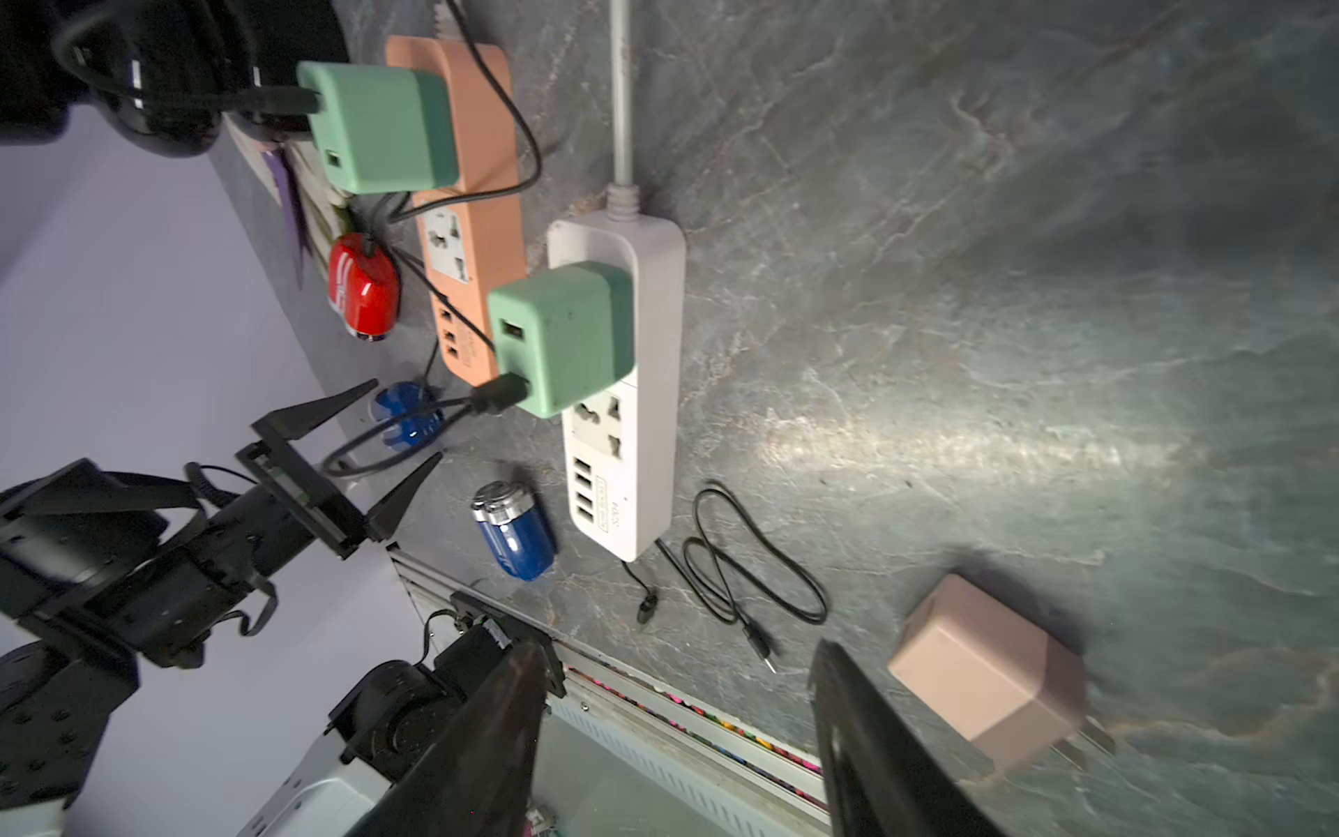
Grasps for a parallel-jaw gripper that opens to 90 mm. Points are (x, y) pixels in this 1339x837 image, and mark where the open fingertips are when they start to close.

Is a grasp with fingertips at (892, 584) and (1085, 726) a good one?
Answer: Yes

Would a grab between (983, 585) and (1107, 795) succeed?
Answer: No

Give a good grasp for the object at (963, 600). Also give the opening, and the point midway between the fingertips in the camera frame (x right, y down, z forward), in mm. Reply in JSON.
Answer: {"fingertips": [[912, 571], [1105, 708]], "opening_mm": 66, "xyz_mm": [116, 75, 165]}

